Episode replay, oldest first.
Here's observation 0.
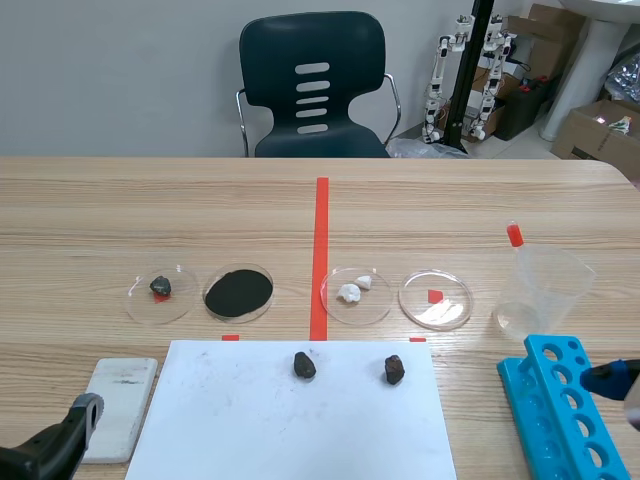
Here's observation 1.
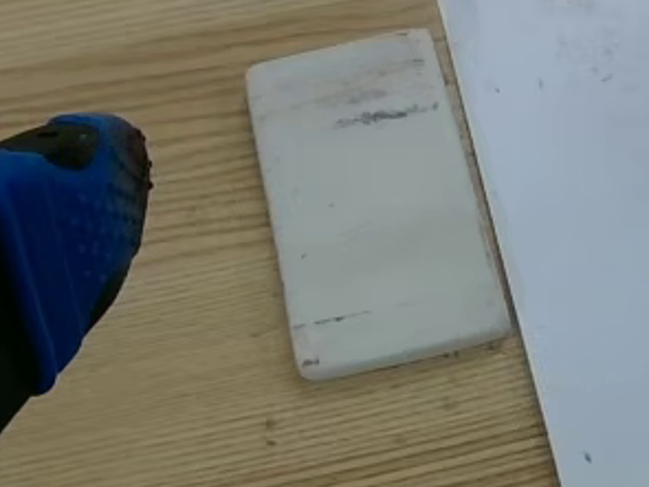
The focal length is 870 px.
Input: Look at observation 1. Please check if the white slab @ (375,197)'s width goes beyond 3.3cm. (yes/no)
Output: yes
